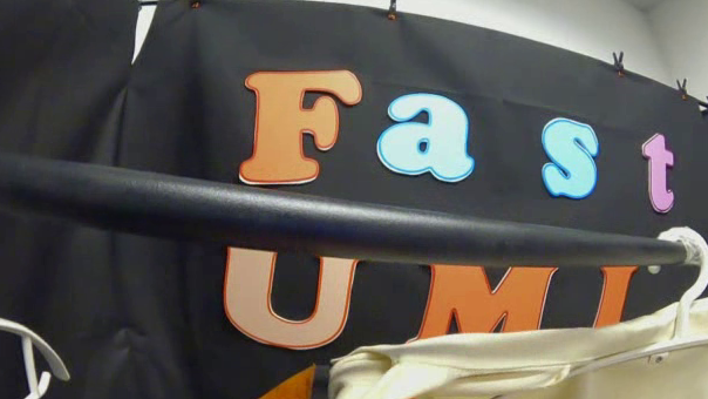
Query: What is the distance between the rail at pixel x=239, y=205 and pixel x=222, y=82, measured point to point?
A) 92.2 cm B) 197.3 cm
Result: A
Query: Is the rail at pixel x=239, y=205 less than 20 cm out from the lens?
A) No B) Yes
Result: B
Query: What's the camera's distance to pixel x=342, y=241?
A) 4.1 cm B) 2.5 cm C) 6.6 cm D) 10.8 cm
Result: D
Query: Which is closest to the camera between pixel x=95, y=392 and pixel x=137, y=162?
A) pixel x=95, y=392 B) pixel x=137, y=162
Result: A
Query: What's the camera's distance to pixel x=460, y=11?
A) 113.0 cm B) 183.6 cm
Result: A
